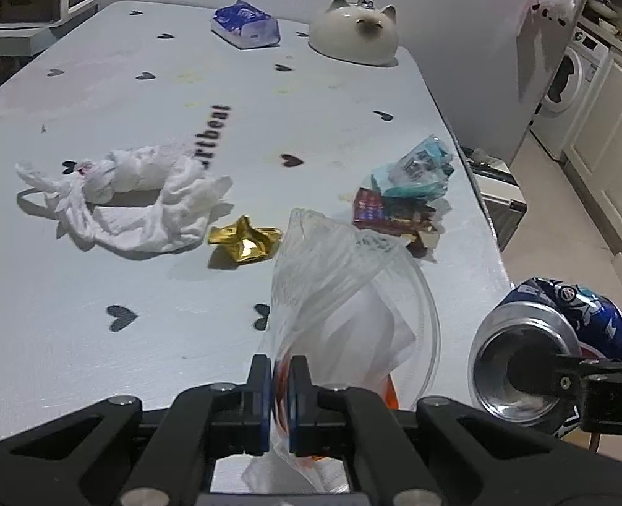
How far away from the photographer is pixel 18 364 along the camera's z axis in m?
0.281

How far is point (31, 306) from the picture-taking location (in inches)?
12.53

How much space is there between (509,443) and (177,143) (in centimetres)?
51.0

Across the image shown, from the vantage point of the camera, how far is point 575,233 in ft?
6.772

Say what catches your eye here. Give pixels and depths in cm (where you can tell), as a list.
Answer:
- clear plastic bag [337, 302]
- teal packet [415, 173]: 47.1 cm
- red snack wrapper [390, 215]: 46.8 cm
- white crumpled cloth [134, 203]: 42.5 cm
- gold foil wrapper [243, 239]: 40.6 cm
- blue tissue pack [245, 24]: 75.2 cm

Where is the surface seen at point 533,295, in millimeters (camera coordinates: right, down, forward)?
(115, 21, 217)

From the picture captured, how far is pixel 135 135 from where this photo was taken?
0.516 m

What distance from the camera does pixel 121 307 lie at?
0.341 meters

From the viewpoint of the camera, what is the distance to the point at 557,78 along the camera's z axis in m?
2.546

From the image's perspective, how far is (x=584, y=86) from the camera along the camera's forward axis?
2.279 m

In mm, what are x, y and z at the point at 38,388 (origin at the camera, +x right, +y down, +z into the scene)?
(-190, 95, 274)

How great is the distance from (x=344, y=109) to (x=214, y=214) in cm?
32.8

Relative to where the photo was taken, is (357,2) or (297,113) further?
(357,2)

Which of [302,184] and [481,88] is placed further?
[481,88]

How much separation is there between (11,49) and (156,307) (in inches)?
27.82

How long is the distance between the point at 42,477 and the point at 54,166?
0.472m

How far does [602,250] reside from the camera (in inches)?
79.56

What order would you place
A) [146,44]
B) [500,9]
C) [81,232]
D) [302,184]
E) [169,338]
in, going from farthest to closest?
1. [500,9]
2. [146,44]
3. [302,184]
4. [81,232]
5. [169,338]
